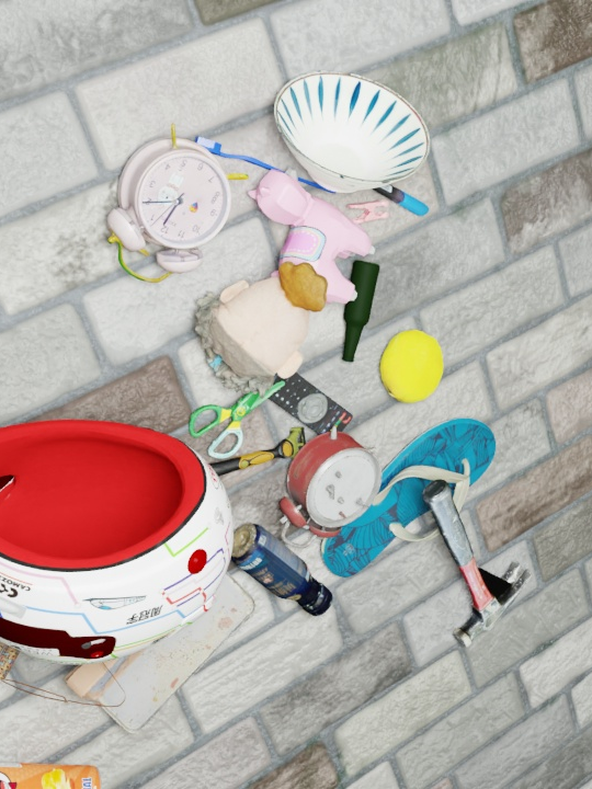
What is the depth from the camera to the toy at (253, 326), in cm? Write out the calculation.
Edges: (196, 334), (327, 286)
Physical span parallel to the image plane: about 15.5 cm
Span in pixels = sqrt((327 - 196)^2 + (334 - 286)^2) = 140 px
Focal length: about 1010 px
Distance = focal length * physical span / span in pixels = 1010 * 15.5 / 140 = 111.8 cm
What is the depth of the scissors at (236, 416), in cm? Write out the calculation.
Edges: (190, 414), (285, 384)
Physical span parallel to the image plane: about 11.7 cm
Span in pixels = sqrt((285 - 190)^2 + (414 - 384)^2) = 100 px
Distance = focal length * physical span / span in pixels = 1010 * 11.7 / 100 = 118.2 cm
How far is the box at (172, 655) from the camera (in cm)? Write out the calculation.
Edges: (99, 705), (230, 574)
Physical span parallel to the image plane: about 21.7 cm
Span in pixels = sqrt((230 - 99)^2 + (705 - 574)^2) = 185 px
Distance = focal length * physical span / span in pixels = 1010 * 21.7 / 185 = 118.5 cm
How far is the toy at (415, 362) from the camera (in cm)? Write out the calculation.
Edges: (411, 329), (411, 403)
Physical span parallel to the image plane: about 9.4 cm
Span in pixels = 403 - 329 = 74 px
Distance = focal length * physical span / span in pixels = 1010 * 9.4 / 74 = 128.3 cm
